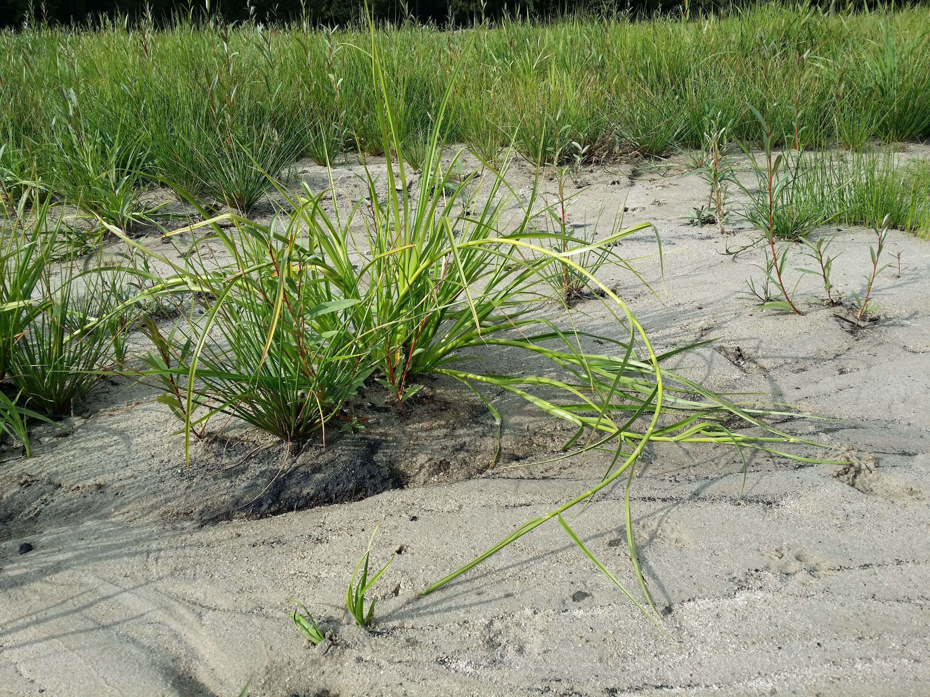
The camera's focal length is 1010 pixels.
1. Depth of the seedling at <767, 206> from the viewer? [m] Roughly is fine. Digits only.
1.7
2. How long is the seedling at <767, 206> please? [m] Roughly is fine. Digits only.
0.3
3. Judging by the image, how wide do you think the seedling at <767, 206> is? [m] Roughly is fine. Digits only.
0.1
4. Tell me how long the small grass sprout at <364, 586> is, end to end. [m] Roughly is fine. Digits only.
0.1
